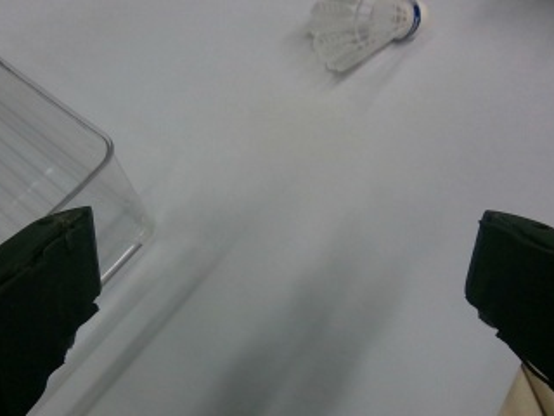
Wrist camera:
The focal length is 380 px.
How far off is the spot at [177, 266] from whoever took this picture, in millimetres? 202 millimeters
Report the depth value at the shuttlecock at [360, 26]. Measure in millimetres. 281 millimeters
I'd like the distance from the camera to the spot at [243, 276]. Measure in millimetres. 202 millimeters
What distance separates the spot at [459, 333] from the camera, in millimetres? 196 millimeters
Where along the depth axis is the spot at [347, 214], counting from the camera, in millimetres? 222 millimeters
Measure the spot at [289, 132] to the shuttlecock at [360, 26], straight line. Measure in millimetres. 105 millimeters
Estimate the distance between the camera and the spot at [360, 56]. Measure in millimetres. 280 millimeters
How far into the scene is the spot at [289, 132], counting from the camera, in millimetres? 247 millimeters
